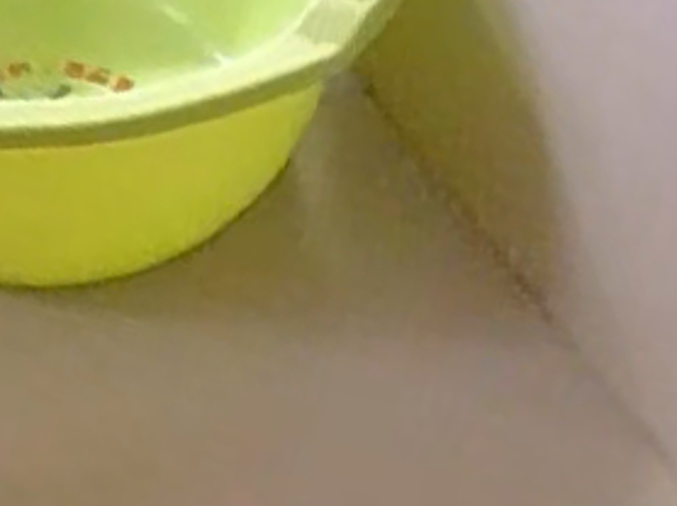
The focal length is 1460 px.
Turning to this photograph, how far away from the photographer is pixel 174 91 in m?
0.673

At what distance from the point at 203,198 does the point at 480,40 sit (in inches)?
8.15

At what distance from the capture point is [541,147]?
892 millimetres

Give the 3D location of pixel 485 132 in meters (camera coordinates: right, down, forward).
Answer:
(0.091, -0.075, 0.902)

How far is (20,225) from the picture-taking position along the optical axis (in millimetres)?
833

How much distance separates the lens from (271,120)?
2.479ft

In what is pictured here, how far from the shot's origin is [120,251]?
0.825m

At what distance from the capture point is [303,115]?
2.460 ft

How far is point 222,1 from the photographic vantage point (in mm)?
965

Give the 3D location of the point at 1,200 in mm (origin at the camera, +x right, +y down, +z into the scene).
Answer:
(-194, -30, 831)

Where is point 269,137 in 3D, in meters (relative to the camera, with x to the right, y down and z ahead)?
(-0.036, -0.061, 0.761)

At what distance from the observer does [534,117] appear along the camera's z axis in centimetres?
88.6

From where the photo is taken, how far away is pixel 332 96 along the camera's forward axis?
937 millimetres
